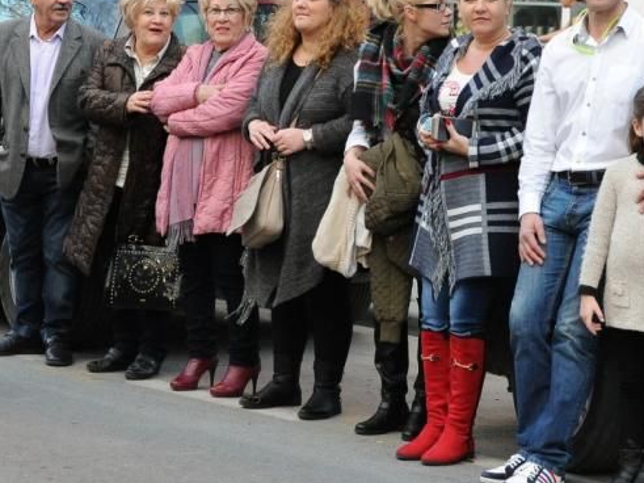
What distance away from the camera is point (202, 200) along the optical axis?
7842 mm

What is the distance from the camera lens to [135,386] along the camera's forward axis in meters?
8.28

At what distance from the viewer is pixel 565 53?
644cm

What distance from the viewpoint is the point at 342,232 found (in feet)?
23.7

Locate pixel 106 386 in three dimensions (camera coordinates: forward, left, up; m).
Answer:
(8.26, 0.95, -0.64)

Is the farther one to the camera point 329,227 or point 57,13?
point 57,13

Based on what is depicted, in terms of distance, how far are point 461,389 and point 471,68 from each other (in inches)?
45.9

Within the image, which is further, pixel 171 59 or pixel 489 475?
pixel 171 59

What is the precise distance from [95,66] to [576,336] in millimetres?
2987

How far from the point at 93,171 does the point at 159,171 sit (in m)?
0.32

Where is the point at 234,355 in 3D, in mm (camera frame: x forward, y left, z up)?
(8087, 381, -491)

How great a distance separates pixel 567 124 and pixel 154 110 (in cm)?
228

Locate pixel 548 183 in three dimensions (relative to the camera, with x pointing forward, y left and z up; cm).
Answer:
(648, -79, 20)

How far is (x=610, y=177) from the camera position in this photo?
6190 mm

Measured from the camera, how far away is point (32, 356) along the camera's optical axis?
8.92m

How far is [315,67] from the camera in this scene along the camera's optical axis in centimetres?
752

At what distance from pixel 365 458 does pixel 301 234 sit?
3.34 feet

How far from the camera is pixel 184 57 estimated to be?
8184 mm

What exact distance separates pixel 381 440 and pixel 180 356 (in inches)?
80.4

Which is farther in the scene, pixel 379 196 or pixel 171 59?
pixel 171 59

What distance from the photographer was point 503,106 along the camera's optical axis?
6.65 m
